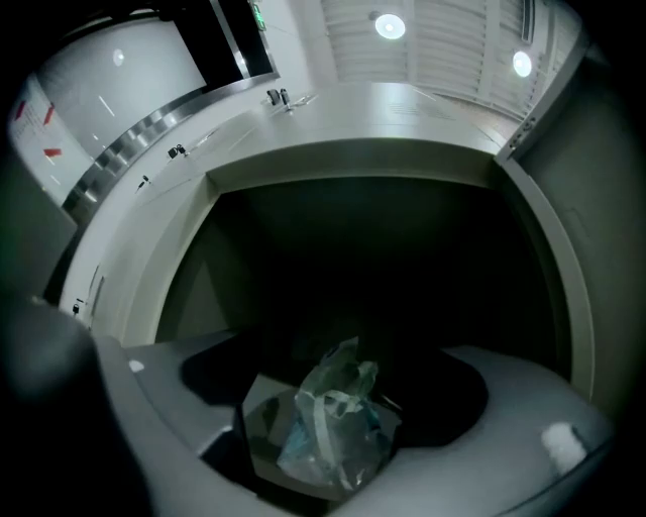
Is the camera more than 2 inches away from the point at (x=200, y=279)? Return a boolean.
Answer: True
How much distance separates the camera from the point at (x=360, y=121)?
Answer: 3.7 inches.
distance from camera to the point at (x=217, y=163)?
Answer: 4.5 inches.
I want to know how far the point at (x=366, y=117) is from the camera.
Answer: 3.8 inches.
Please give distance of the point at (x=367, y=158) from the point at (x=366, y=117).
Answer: 2.0 inches.
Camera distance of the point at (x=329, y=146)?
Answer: 3.5 inches.
